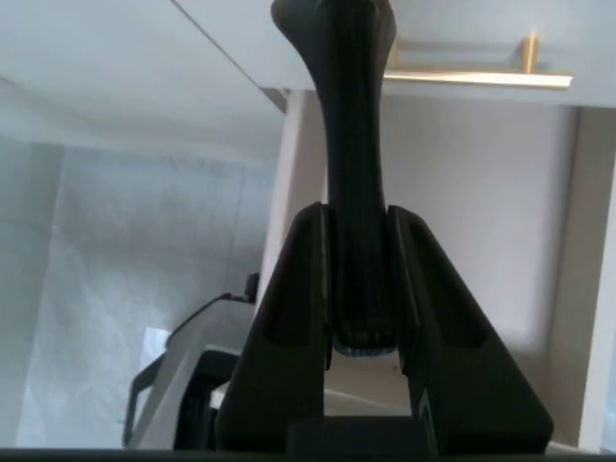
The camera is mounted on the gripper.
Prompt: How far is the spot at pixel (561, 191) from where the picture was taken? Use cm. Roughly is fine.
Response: 53

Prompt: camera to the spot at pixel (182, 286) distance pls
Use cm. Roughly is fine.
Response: 113

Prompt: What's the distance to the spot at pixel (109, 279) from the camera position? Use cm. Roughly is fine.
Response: 120

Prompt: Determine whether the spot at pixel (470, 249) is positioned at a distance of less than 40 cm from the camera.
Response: no

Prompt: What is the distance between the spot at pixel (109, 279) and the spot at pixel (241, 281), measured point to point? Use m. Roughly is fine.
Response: 0.41

